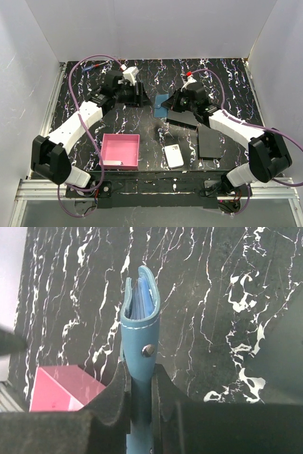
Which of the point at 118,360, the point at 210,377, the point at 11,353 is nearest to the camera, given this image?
the point at 11,353

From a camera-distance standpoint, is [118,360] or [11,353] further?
[118,360]

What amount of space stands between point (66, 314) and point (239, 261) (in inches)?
13.49

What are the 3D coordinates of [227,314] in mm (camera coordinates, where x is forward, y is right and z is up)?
(272, 83, 29)

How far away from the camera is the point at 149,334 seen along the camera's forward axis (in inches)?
4.11

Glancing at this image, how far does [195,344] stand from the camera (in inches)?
11.65

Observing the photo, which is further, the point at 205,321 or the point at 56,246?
the point at 56,246

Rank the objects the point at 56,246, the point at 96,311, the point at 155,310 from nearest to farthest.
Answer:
the point at 155,310 < the point at 96,311 < the point at 56,246

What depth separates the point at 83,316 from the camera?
0.441 metres

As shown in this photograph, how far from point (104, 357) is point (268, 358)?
0.845 feet

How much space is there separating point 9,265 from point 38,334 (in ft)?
0.772

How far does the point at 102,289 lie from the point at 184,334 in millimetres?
180

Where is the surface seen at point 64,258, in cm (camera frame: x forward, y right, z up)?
(48.6, -17.6, 16.6)

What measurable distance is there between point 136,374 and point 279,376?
15.6 cm

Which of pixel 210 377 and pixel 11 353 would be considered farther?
pixel 210 377

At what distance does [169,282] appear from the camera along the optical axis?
32.2cm

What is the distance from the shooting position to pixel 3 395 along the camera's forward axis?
0.686 m

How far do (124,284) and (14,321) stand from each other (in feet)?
1.367

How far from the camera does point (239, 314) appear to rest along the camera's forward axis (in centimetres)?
26.2

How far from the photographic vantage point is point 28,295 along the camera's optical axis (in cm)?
58.8

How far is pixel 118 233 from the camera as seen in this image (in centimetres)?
38.7

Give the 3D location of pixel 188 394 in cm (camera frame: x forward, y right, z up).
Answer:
(30.1, 4.5, -6.6)

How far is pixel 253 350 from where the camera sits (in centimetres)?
25.3
